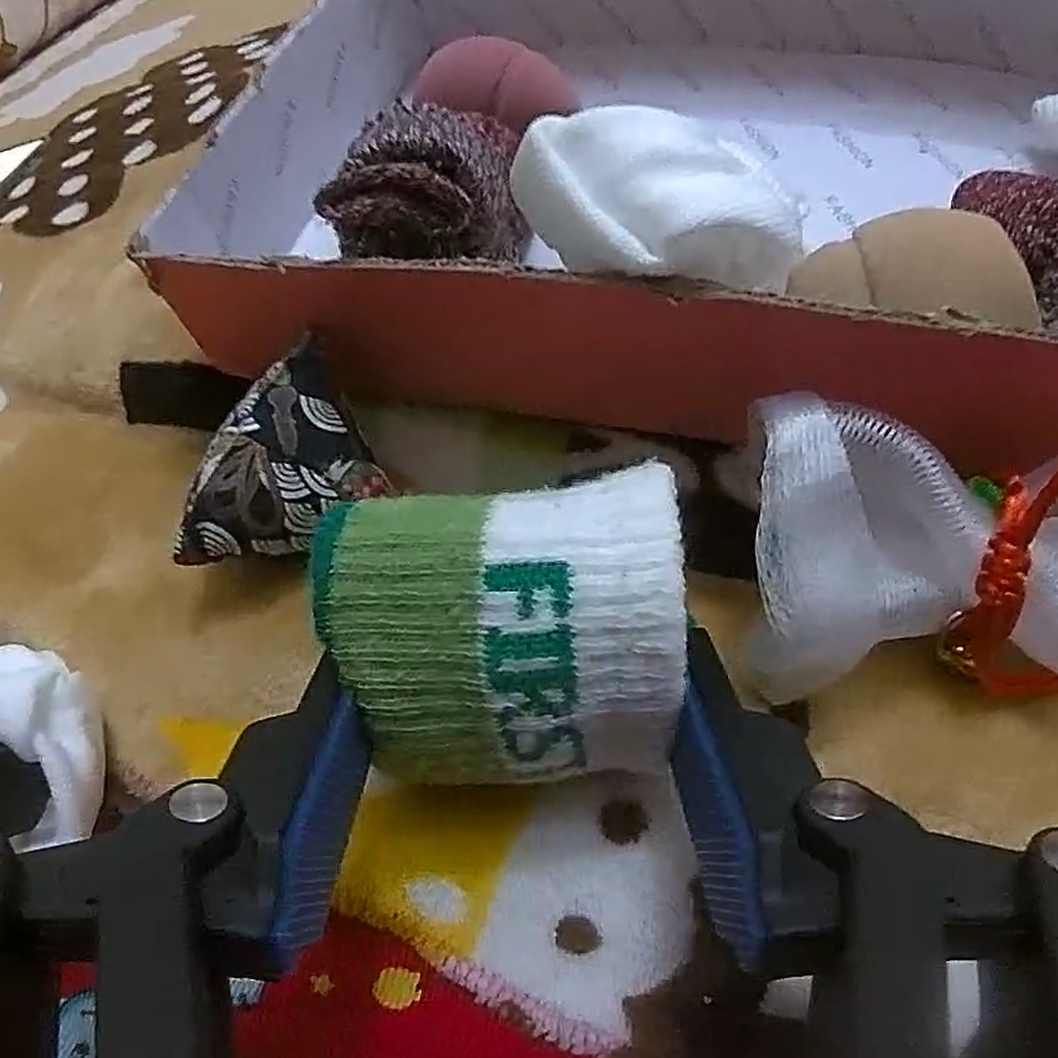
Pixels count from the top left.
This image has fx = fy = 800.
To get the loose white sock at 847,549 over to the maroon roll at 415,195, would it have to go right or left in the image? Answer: Left
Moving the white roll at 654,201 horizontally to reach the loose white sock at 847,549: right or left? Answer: Right
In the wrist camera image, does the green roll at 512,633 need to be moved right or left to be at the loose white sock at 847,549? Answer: Right
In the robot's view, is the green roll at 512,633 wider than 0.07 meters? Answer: Nope
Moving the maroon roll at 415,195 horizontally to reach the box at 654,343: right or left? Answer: Right
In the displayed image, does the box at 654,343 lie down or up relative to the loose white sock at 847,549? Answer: Up
